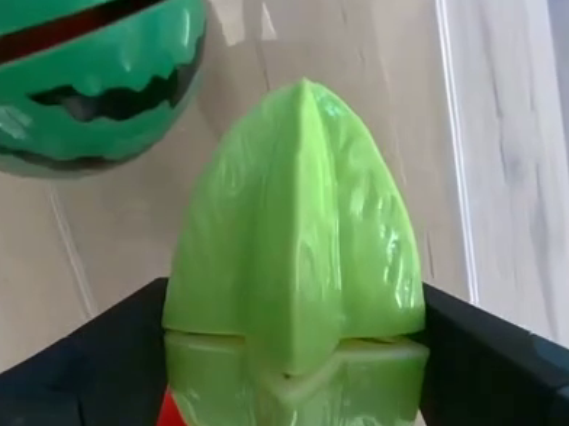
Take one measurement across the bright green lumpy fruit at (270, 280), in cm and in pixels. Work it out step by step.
True span: about 4.4 cm
Endpoints: (168, 290), (418, 268)
Span in the image = sqrt((418 - 168)^2 + (290 - 268)^2) = 251 px
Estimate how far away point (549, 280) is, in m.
0.15
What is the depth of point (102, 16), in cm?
7.7
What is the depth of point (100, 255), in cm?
14.5
